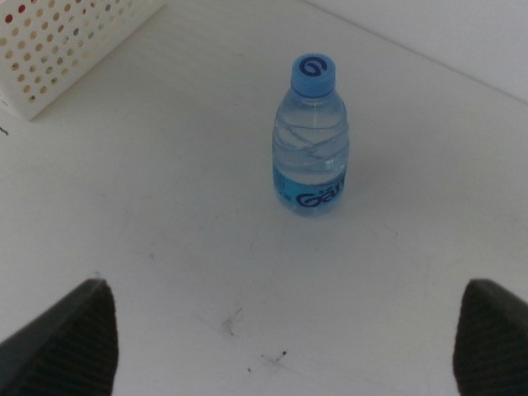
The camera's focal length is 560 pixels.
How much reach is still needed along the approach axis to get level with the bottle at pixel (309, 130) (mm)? Approximately 312 millimeters.
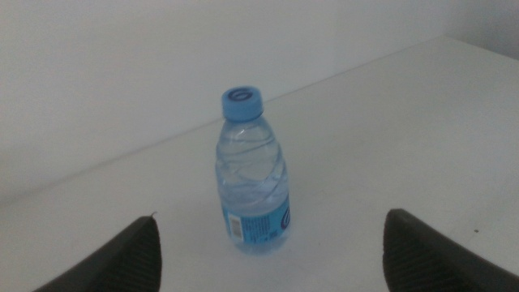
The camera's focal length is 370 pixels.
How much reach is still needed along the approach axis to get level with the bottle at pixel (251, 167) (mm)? Approximately 172 millimeters.
